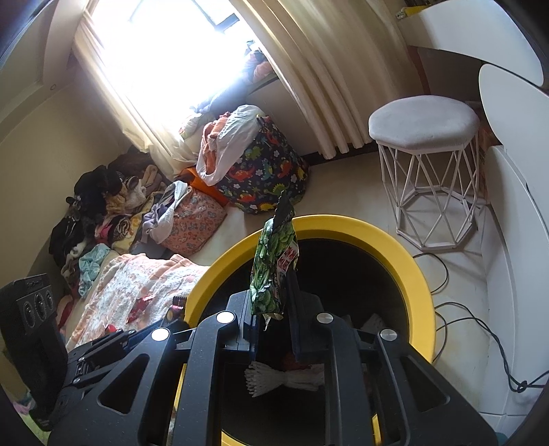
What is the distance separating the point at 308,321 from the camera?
0.079 metres

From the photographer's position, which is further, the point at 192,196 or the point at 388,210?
the point at 192,196

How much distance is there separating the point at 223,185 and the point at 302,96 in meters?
0.653

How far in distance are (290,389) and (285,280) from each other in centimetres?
29.0

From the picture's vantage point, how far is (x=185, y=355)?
0.064m

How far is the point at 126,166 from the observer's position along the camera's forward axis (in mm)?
1516

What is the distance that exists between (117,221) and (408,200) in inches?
80.16

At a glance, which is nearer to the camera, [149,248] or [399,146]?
[399,146]

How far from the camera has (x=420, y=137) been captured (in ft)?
1.188

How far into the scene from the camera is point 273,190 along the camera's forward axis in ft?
3.769

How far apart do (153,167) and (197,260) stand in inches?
38.98

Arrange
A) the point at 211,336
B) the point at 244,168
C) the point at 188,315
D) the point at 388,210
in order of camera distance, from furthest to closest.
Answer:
the point at 244,168 > the point at 388,210 > the point at 188,315 > the point at 211,336

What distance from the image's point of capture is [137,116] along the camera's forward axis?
1.301 metres

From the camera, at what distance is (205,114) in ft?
4.524

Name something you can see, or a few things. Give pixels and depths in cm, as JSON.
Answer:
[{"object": "bin", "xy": [412, 274], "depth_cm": 13.4}]

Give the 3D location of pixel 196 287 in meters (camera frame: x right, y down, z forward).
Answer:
(-0.101, 0.082, 0.258)

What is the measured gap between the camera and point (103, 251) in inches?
47.51

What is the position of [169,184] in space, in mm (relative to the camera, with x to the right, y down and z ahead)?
(-952, -380, 1745)
